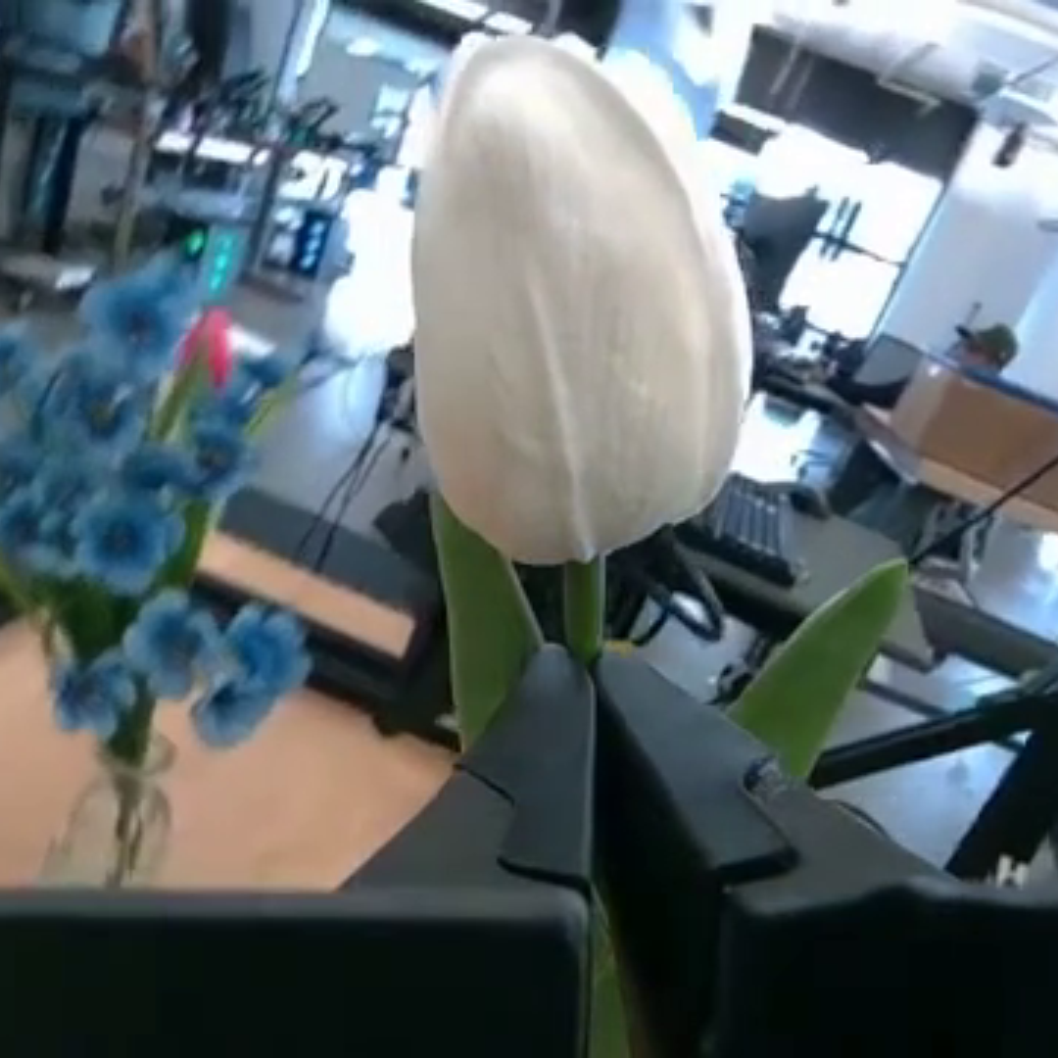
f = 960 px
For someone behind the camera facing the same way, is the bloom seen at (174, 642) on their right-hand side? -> no
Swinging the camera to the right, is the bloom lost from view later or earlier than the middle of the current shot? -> earlier
